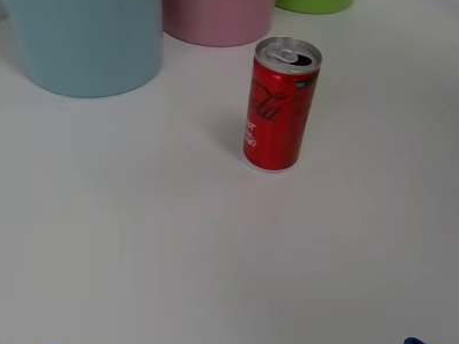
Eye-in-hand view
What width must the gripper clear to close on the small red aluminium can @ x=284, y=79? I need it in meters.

0.049 meters.

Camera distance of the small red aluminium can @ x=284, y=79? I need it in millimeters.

338 millimeters.

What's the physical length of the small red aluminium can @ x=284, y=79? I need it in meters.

0.110 meters.

